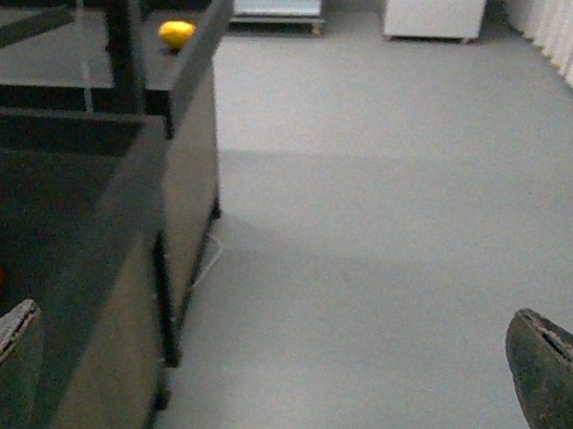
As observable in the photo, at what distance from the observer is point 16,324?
86 mm

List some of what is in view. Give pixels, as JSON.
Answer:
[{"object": "grey floor", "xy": [384, 279]}]

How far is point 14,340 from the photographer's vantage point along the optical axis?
8.3 centimetres

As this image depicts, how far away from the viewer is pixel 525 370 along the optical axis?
0.328ft

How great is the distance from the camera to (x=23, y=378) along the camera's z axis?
0.087m

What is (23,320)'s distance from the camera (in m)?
0.088
